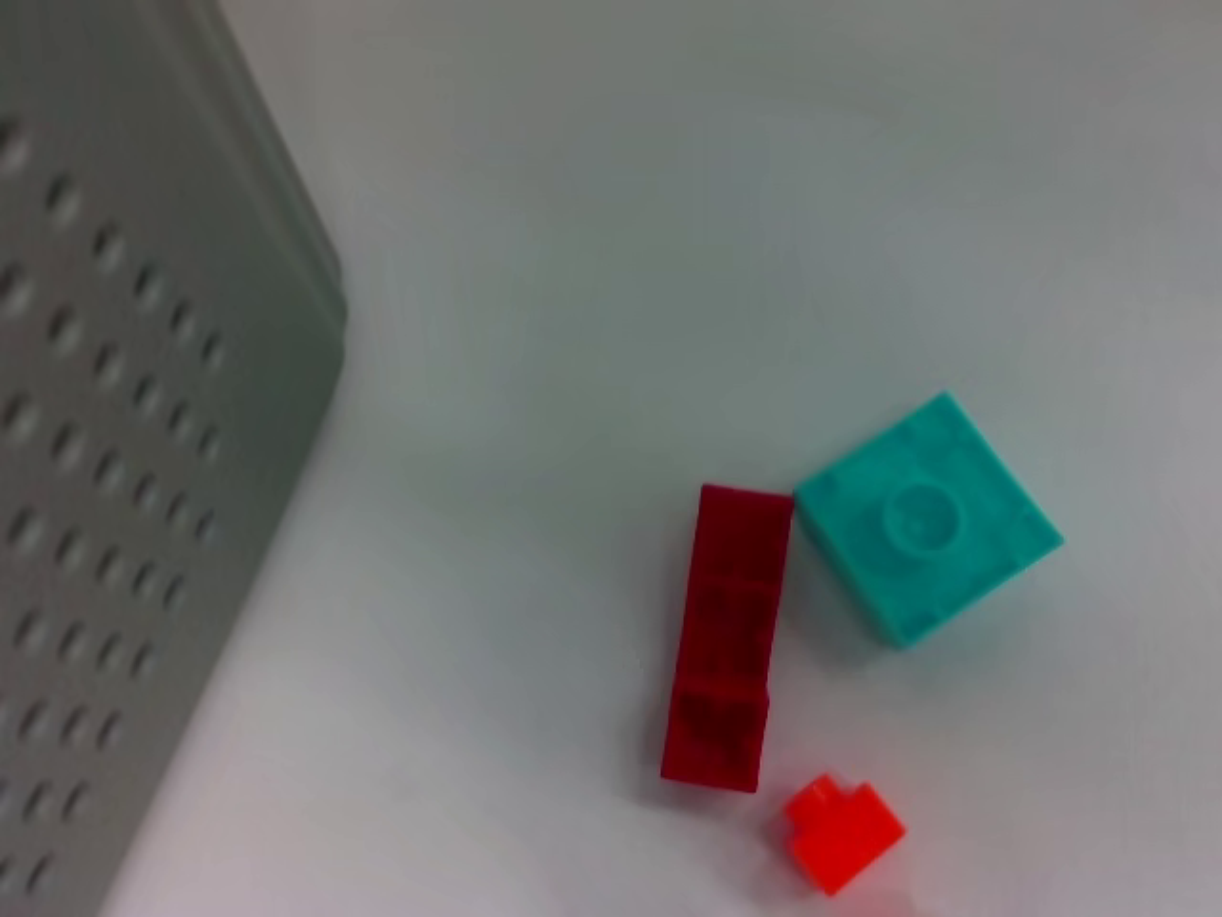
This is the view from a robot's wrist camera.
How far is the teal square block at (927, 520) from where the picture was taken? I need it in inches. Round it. 8 in
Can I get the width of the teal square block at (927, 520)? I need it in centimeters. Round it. 3 cm
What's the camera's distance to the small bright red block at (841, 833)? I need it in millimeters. 180 mm
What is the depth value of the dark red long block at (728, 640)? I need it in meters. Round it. 0.19 m
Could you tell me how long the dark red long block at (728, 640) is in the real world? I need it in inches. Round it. 2 in
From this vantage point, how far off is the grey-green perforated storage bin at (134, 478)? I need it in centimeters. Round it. 15 cm
